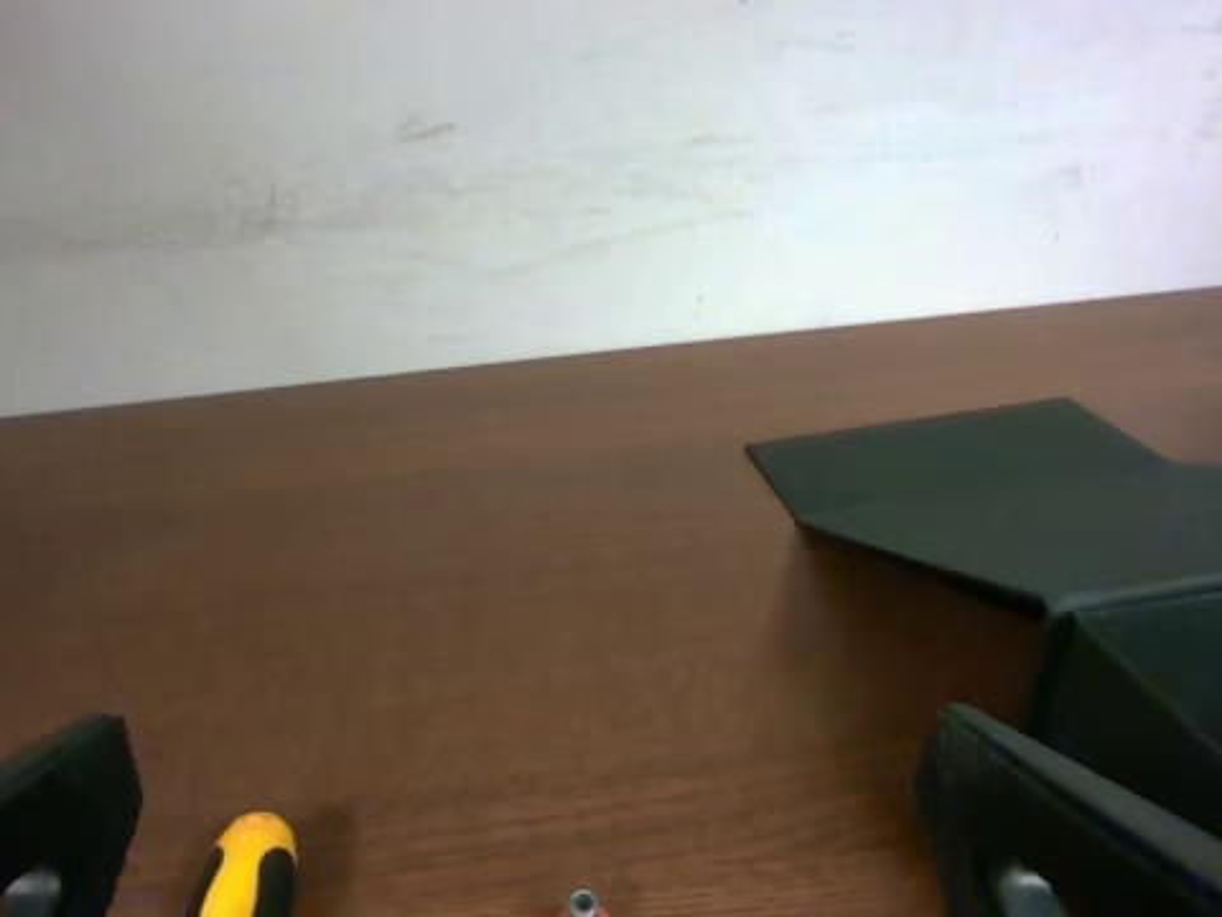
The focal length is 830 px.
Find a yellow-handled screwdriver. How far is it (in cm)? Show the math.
Location: (250, 877)
Opposite edges: (210, 864), (294, 864)
Size in the image = 294 − 210 = 84 px
True size ≈ 2.4 cm
Depth = focal length × true size ÷ size in the image = 830 × 2.4 ÷ 84 = 23.7 cm
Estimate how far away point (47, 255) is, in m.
0.57
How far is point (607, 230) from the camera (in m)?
0.60
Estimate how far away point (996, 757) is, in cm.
8.0
